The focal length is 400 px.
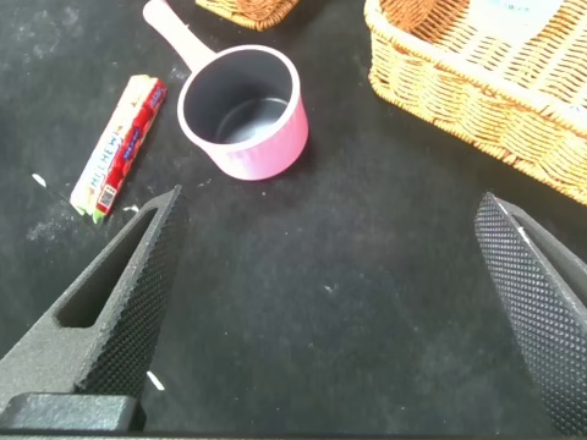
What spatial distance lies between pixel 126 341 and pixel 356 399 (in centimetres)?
18.9

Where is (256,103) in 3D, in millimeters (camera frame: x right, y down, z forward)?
(-31, -97, 333)

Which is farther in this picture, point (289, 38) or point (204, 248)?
point (289, 38)

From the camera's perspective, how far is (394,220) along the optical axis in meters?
0.273

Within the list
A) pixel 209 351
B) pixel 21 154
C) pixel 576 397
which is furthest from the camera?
pixel 21 154

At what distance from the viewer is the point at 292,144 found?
0.287 meters

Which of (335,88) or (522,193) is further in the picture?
(335,88)

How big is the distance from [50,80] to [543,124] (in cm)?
43.9

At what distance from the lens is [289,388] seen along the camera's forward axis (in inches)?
9.88

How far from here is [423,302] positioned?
249 mm

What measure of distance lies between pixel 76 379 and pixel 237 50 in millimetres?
266

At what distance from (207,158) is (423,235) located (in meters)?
0.181

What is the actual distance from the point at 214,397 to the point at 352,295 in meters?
0.113

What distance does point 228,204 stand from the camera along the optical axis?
1.012ft

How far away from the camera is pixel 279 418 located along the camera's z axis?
0.246 meters

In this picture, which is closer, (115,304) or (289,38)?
(115,304)

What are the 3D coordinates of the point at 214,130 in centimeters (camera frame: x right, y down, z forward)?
(-6.3, -7.2, 32.2)

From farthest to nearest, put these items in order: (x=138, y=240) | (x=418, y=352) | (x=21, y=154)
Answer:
(x=21, y=154)
(x=418, y=352)
(x=138, y=240)

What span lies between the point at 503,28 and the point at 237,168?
0.232 m

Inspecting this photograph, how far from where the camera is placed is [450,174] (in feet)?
0.903

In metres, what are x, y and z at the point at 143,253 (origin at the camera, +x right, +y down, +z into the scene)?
(-0.036, 0.008, 0.097)

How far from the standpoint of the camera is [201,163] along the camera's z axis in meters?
0.328

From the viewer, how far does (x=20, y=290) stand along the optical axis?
0.324 meters
